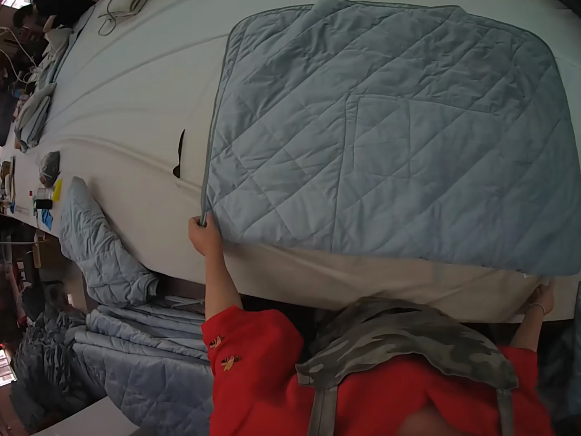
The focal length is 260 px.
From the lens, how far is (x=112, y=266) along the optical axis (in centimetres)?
68.7

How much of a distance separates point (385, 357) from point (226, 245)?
556 millimetres

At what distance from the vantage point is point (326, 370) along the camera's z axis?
236 mm

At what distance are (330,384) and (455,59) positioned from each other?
710 mm

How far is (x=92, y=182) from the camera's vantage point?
2.585 feet

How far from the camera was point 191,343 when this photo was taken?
61.6cm

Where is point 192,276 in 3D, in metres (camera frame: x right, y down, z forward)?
(-0.279, 0.165, 0.688)

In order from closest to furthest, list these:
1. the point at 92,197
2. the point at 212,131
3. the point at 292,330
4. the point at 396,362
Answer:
1. the point at 396,362
2. the point at 292,330
3. the point at 212,131
4. the point at 92,197

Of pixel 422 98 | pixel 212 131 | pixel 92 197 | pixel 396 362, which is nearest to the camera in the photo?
pixel 396 362

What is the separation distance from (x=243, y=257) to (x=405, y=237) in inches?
15.69

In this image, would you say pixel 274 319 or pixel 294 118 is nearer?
pixel 274 319

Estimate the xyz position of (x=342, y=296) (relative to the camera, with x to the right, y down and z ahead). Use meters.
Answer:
(0.120, 0.181, 0.571)

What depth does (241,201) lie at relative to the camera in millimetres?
612

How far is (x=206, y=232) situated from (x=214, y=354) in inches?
11.82

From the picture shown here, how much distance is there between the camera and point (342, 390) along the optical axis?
193mm

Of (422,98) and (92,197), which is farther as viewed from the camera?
(92,197)

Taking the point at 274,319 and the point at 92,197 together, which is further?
the point at 92,197

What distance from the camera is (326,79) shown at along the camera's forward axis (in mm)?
553

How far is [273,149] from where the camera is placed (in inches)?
23.66

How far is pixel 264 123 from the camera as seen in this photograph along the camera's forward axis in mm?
610

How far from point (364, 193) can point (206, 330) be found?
1.330 ft

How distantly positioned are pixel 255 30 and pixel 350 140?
1.457 feet

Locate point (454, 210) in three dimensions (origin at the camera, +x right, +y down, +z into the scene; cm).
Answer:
(33.9, -1.8, 45.6)
